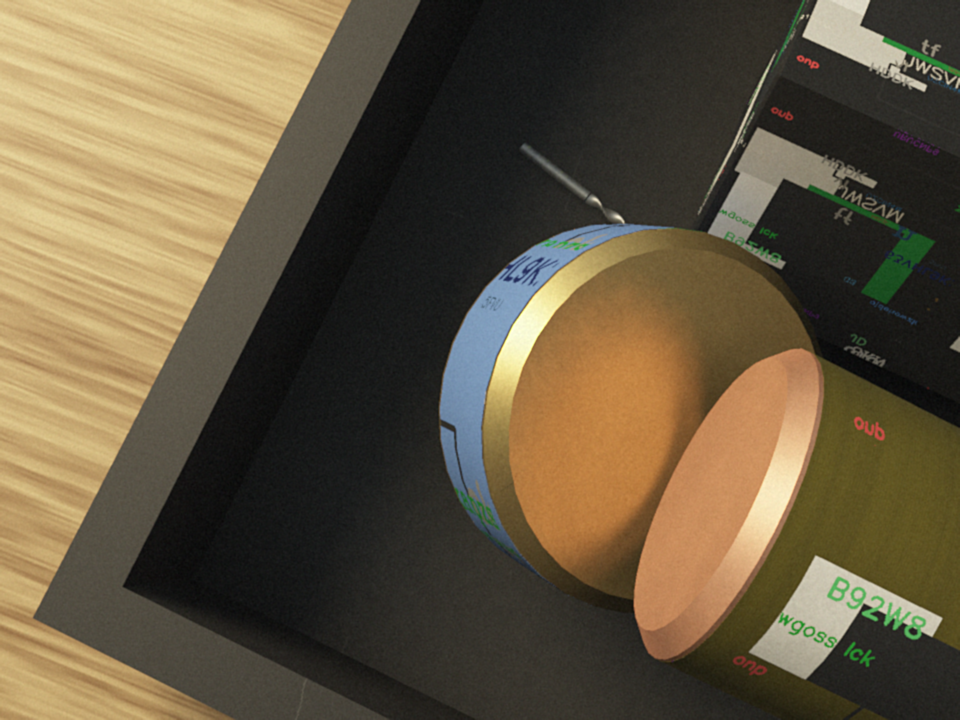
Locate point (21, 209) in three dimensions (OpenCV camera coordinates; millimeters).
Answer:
(-125, -41, 380)

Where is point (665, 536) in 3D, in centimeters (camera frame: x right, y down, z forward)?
(3.8, 3.6, 28.2)

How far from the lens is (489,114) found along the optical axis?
0.380 meters

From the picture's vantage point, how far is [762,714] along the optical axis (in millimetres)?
358

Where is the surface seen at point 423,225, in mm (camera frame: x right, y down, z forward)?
(-15, -36, 376)

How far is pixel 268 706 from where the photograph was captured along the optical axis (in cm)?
28.8

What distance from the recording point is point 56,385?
14.70 inches

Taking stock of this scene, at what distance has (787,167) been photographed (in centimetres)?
30.1

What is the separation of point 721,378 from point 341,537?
11.6cm

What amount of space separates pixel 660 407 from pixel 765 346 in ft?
0.094

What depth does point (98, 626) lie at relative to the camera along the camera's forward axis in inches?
11.45

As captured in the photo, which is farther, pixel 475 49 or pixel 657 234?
pixel 475 49

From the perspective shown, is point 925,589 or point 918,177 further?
point 918,177

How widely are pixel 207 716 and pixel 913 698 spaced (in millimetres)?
190

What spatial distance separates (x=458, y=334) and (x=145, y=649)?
0.095 meters

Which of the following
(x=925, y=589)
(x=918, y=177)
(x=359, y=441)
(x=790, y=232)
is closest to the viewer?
(x=925, y=589)

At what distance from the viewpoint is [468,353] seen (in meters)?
0.302

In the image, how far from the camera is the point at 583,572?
29.7cm

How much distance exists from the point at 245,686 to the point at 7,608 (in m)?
0.107

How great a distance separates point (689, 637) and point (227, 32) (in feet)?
0.733

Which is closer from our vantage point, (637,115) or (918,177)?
(918,177)

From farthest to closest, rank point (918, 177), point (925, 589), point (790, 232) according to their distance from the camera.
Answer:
point (790, 232), point (918, 177), point (925, 589)

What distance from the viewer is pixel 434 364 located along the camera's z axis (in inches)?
14.59
